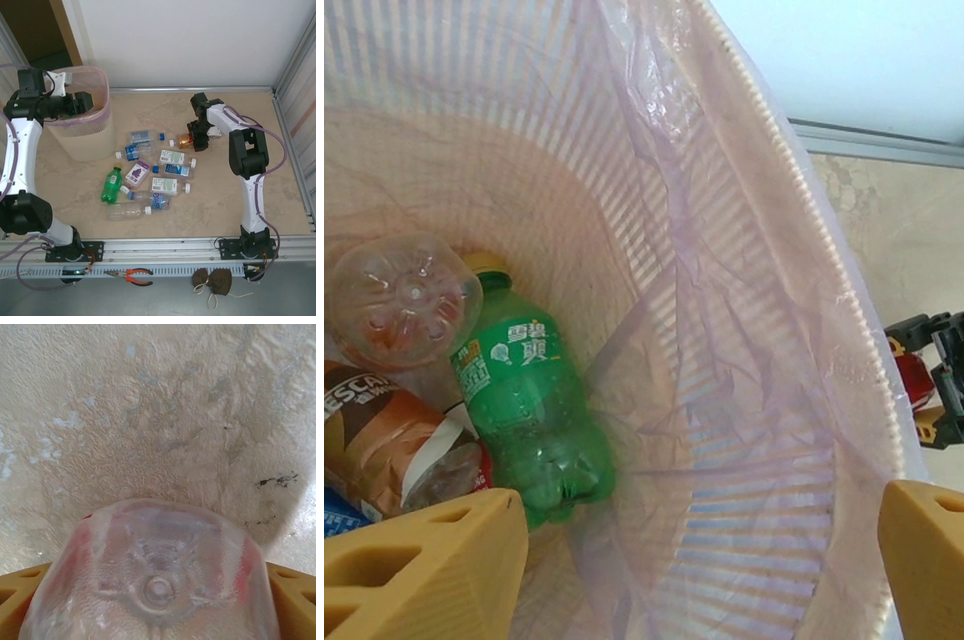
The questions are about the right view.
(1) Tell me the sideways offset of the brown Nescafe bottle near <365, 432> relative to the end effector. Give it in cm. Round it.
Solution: left by 16 cm
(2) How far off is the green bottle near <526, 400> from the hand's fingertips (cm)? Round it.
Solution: 19 cm
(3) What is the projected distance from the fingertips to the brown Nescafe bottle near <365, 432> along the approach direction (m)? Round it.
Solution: 0.13 m
